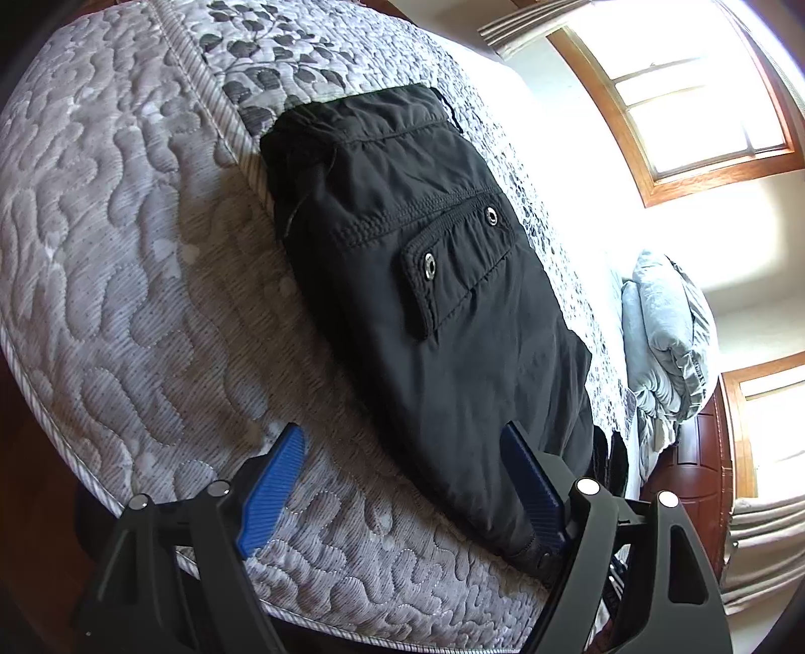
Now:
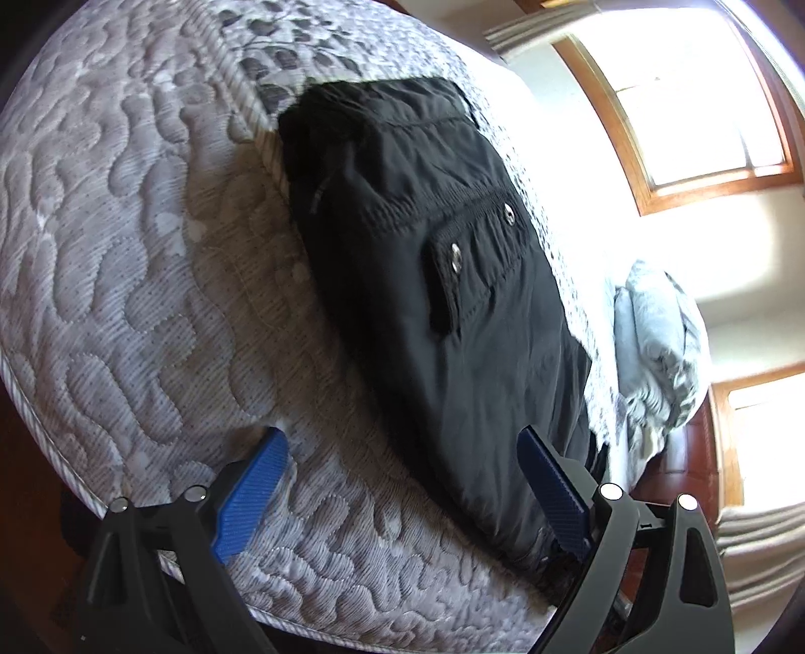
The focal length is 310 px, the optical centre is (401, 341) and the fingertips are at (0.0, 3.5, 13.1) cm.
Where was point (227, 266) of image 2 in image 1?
[219, 284]
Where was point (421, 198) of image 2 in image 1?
[392, 210]
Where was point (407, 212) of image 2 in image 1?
[377, 226]
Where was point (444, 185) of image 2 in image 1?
[418, 195]
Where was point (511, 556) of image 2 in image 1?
[508, 551]
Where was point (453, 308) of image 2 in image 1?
[427, 314]
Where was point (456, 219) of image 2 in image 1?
[430, 227]
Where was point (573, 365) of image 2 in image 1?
[571, 360]
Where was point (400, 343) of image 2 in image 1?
[373, 350]
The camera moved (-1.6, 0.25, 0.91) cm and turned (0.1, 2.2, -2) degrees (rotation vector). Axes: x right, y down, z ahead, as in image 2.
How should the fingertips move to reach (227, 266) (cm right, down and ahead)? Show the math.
In image 1: (219, 284)
Lens distortion: too large to triangulate
Depth by eye ≈ 11.5 cm
Right of the camera ≈ -7.5 cm
Down from the camera ≈ -3.2 cm
Offset = (right, down, depth) − fingertips = (-7.5, -3.2, 11.5) − (0.0, 3.5, 13.1) = (-7.5, -6.7, -1.6) cm
Would closing now pinch that exact spot? no
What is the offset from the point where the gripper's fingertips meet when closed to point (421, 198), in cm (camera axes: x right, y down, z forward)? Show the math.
In image 1: (392, 210)
Lens distortion: small
Without the rotation = (392, 210) rotated by (-0.1, -2.2, 2) degrees = (385, 210)
Parallax in x = 385 − 421 = -36 px
Pixels from centre = 385 − 401 = -16 px
Depth = (focal length × move right − pixels from centre × move ahead) / parallax = (310 × (-1.6) − (-16) × 0.91) / (-36) = (-496 − (-14.56)) / (-36) = -481.44 / (-36) = 13.4 cm
Right of the camera ≈ 0.9 cm
Down from the camera ≈ -6.7 cm
Offset = (right, down, depth) − fingertips = (0.9, -6.7, 13.4) − (0.0, 3.5, 13.1) = (0.9, -10.2, 0.3) cm
Would closing now pinch that exact spot? no
